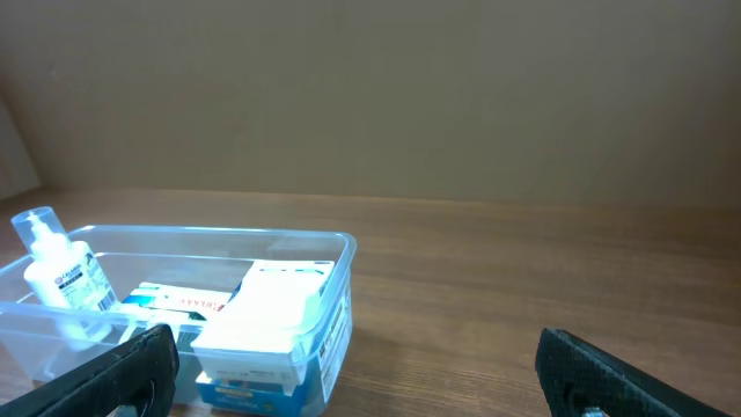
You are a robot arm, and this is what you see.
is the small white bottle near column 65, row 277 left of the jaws yes
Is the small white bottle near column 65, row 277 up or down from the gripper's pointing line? down
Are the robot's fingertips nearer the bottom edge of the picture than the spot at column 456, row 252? yes
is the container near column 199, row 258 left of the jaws yes
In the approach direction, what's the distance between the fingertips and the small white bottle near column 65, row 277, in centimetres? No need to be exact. 21 centimetres
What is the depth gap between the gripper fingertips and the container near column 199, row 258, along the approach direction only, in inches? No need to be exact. 10 inches
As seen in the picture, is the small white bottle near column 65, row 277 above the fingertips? yes
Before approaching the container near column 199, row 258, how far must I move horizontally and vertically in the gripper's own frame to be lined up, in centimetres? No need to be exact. left by 18 centimetres / down by 14 centimetres
